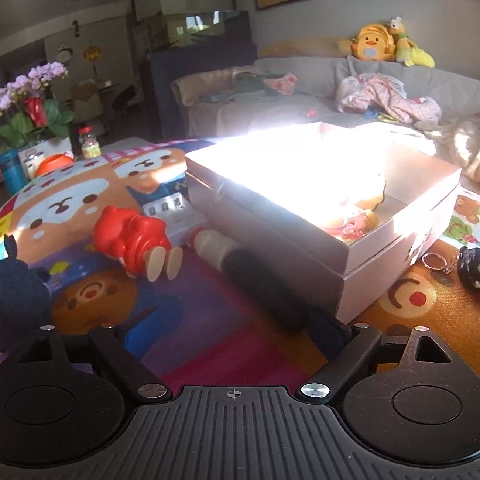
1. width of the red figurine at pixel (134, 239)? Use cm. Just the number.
4.7
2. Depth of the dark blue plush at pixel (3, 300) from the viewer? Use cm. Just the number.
13.9
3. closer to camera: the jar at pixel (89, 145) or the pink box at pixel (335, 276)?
pink box
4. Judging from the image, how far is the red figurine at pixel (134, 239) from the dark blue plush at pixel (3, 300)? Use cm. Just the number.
11.2
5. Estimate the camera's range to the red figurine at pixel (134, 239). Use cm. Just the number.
19.8
